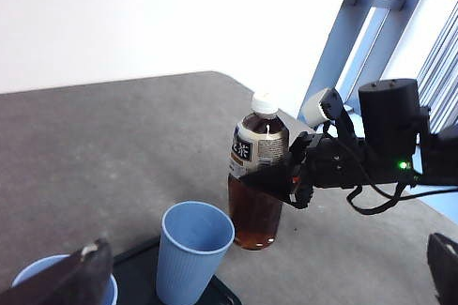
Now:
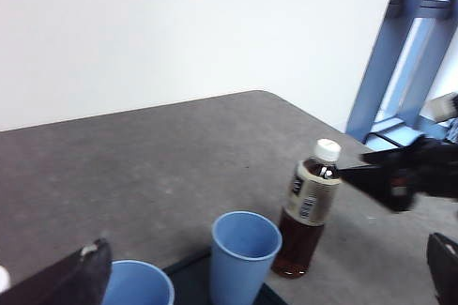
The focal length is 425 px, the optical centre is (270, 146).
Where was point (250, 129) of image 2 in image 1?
[203, 111]
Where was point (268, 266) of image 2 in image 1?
[221, 258]
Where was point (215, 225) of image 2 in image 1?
[164, 217]
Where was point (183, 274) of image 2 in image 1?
[127, 266]
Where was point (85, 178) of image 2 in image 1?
[20, 159]
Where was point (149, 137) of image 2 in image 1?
[94, 116]
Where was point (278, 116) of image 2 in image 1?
[232, 100]
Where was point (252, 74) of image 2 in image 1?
[207, 54]
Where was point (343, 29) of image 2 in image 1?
[301, 14]
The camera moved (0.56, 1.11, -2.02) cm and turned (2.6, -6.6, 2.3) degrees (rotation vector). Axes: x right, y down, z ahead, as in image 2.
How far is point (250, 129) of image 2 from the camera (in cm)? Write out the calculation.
In image 1: (203, 111)
Lens distortion: small
With the camera's turn undone = (203, 111) rotated by (-2.6, 6.6, -2.3) degrees = (252, 132)
Disparity in y = 132 − 129 = 3 px, too small to triangulate
Estimated depth ≈ 102.5 cm
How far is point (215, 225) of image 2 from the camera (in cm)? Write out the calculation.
In image 1: (164, 217)
Lens distortion: small
With the camera's turn undone = (164, 217) rotated by (-2.6, 6.6, -2.3) degrees = (217, 238)
Disparity in y = 238 − 225 = 13 px
Pixels from centre = 238 − 146 = 92 px
Depth = (focal length × move down − pixels from centre × move ahead) ÷ disparity = (425 × 1.11 − 92 × (-2.02)) ÷ 13 = (471.75 − (-185.84)) ÷ 13 = 657.59 ÷ 13 = 50.6 cm
